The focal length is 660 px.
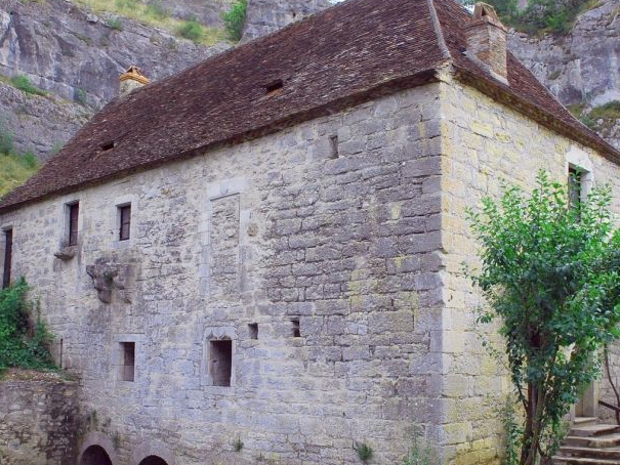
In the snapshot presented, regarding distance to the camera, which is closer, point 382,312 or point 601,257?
point 601,257

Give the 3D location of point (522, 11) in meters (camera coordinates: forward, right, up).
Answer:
(31.98, 10.11, 10.50)

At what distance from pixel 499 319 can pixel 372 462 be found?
105 inches

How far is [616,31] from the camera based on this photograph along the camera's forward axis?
87.5ft

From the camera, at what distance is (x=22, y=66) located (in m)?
31.6

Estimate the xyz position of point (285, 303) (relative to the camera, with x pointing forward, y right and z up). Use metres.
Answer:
(9.84, -0.37, -1.07)

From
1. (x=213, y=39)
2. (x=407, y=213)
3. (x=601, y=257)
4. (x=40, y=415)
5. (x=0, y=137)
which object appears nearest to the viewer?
(x=601, y=257)

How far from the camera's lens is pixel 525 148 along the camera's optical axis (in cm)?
1022

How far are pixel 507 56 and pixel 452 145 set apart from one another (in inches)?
190

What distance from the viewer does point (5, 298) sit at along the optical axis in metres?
15.9

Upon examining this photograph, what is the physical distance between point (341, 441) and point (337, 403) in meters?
0.52

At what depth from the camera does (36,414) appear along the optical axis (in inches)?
528

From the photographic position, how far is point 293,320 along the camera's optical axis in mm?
9711

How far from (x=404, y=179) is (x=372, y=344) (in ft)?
7.27

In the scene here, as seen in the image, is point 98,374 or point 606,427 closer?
point 606,427

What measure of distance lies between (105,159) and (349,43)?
651 cm

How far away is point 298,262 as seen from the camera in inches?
384

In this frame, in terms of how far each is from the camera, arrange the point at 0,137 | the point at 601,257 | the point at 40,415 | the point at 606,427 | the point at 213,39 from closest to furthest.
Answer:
the point at 601,257 → the point at 606,427 → the point at 40,415 → the point at 0,137 → the point at 213,39

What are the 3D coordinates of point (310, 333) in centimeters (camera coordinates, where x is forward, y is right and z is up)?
(943, 0, -146)

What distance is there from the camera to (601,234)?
701 centimetres

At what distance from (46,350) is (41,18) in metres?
23.6

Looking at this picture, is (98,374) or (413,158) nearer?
(413,158)

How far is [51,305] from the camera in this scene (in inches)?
599
